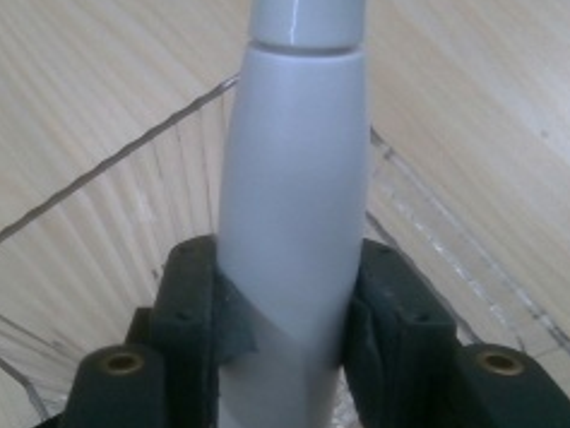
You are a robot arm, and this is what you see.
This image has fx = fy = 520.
Question: Q: distance between the point at (547,256) and the point at (484,287)? (Unit: cm) Leave out the unit.
Answer: 3.2

Question: I'm checking: the point at (92,63) further than 20 centimetres from the camera?
Answer: Yes.

Question: If I'm looking through this camera, how far away is the point at (282,359)? (Unit: cm) Leave out the unit.
Answer: 8.6

Question: What's nearer the camera in this picture, the point at (484,287) or the point at (3,15)?
Answer: point at (484,287)

Question: Tell me how far into the scene the point at (239,1) sits, measured from the camera. (Unit: cm) Leave out the unit.
Answer: 27.9

Question: the depth at the point at (205,135)? (Unit: cm) Leave out the unit.
Answer: 24.3

Question: Along the viewing direction, how far away is the point at (547,256)? (Unit: cm) Leave out the unit.
Answer: 23.4

